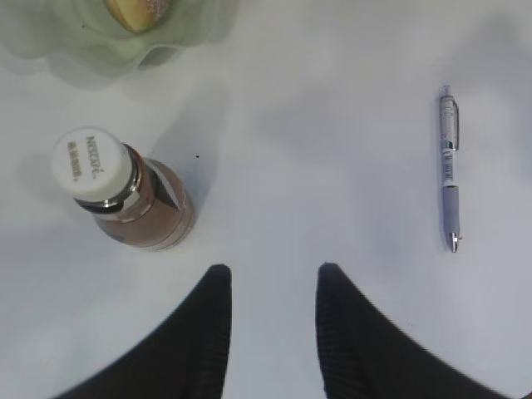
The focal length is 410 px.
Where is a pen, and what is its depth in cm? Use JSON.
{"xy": [450, 120], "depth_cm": 36.3}
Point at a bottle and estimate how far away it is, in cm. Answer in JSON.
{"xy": [137, 201], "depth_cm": 21.5}
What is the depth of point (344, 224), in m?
0.35
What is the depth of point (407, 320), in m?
0.33
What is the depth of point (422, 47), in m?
0.39
